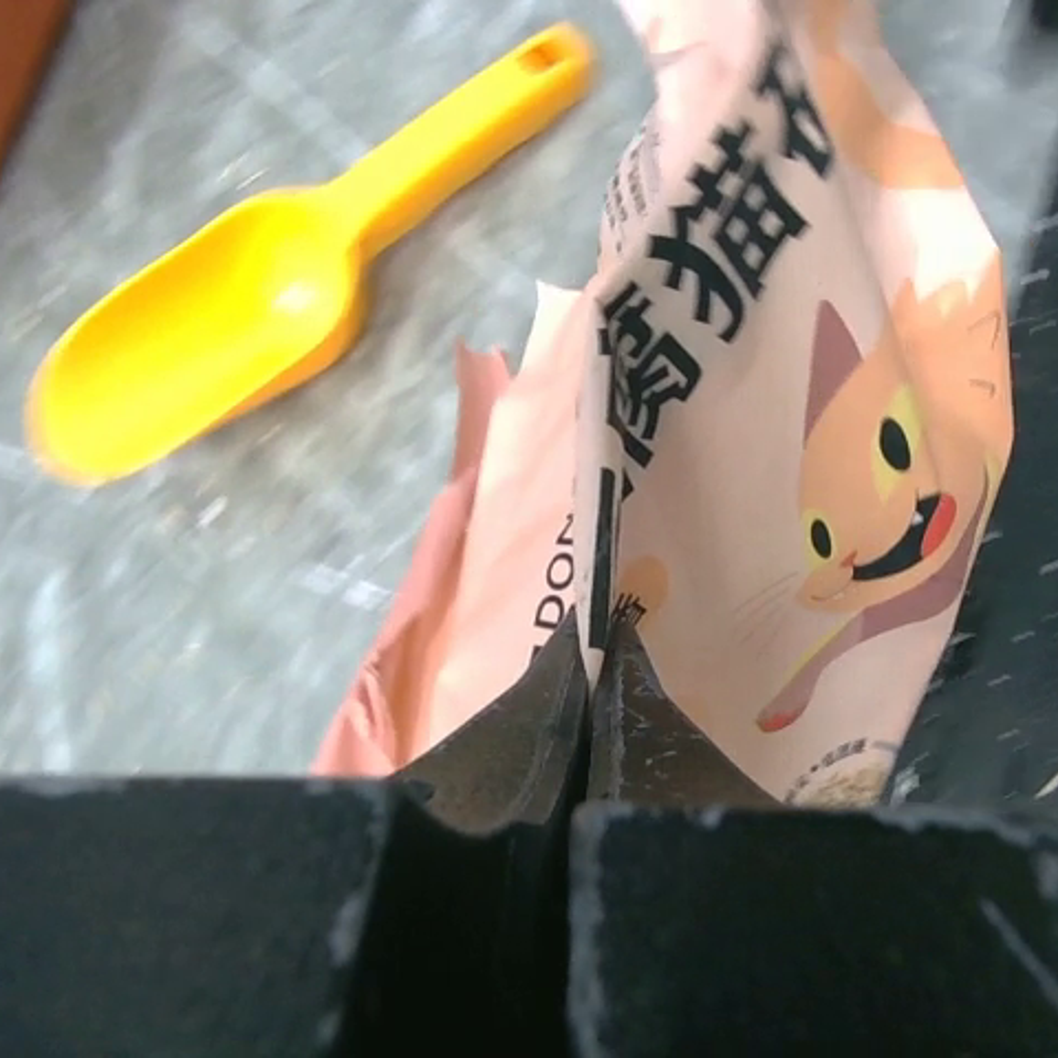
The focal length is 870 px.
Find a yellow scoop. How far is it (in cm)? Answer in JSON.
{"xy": [252, 307], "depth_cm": 30.9}
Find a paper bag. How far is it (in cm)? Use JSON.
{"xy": [752, 435], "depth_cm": 16.0}
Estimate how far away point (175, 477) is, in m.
0.331
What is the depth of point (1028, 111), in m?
0.303
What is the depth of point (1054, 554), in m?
0.279
